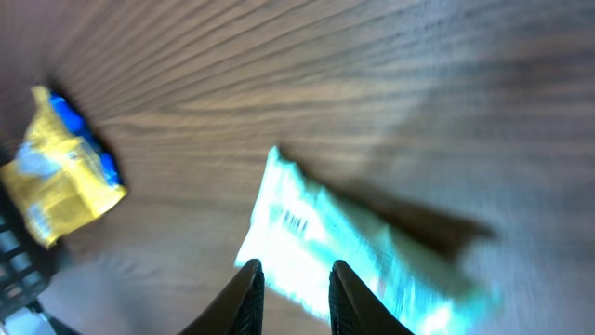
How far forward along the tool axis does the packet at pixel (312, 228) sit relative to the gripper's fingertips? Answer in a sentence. Only counting the approach direction, the packet at pixel (312, 228) is forward of the fingertip plane by 5.9 centimetres.
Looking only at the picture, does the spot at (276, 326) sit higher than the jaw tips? No.
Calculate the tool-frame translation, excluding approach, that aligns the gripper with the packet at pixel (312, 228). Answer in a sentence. The sideways and vertical offset from the gripper's axis to the packet at pixel (312, 228) is 0.9 centimetres to the right and 2.5 centimetres down.
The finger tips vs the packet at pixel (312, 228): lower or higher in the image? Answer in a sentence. The finger tips are lower in the image.
